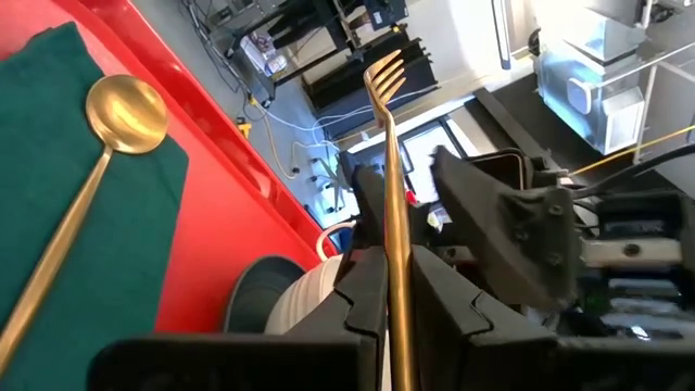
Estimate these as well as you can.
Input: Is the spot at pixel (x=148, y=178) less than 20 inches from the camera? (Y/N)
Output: Y
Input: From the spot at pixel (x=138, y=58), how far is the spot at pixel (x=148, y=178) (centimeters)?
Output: 12.3 centimeters
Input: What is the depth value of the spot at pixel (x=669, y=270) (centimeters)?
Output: 14.5 centimeters
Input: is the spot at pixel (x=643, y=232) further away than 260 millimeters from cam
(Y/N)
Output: N
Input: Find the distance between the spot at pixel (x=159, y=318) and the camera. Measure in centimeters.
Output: 20.5 centimeters
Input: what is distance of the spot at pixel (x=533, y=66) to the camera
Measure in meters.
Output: 4.572 meters
